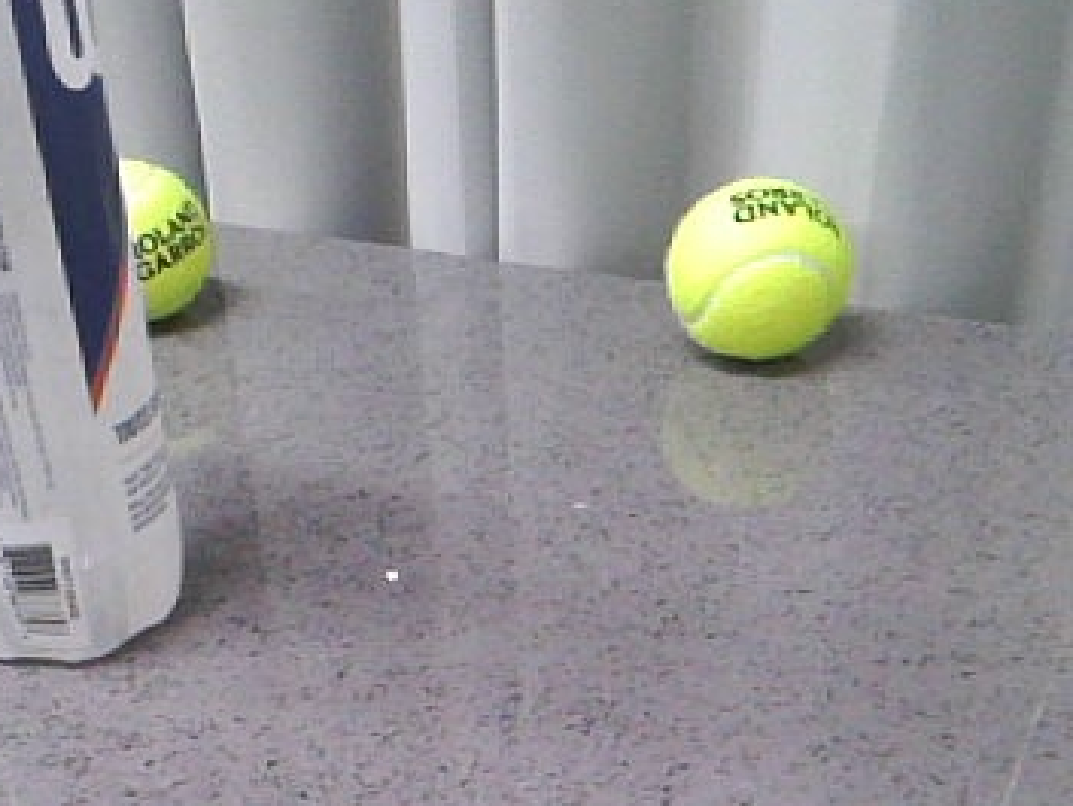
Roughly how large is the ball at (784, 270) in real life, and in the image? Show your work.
True span ≈ 6.8 cm
Edge pixels: (667, 270), (852, 270)
Span in the image = 852 - 667 = 185 px
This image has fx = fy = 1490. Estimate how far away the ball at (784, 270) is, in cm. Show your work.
Depth = focal length · true span / span in the image = 1490 · 6.8 / 185 = 54.8 cm
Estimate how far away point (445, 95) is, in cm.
67.2
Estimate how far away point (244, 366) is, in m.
0.617
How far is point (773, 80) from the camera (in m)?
0.612
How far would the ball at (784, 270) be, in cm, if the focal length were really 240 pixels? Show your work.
Depth = focal length · true span / span in the image = 240 · 6.8 / 185 = 8.8 cm
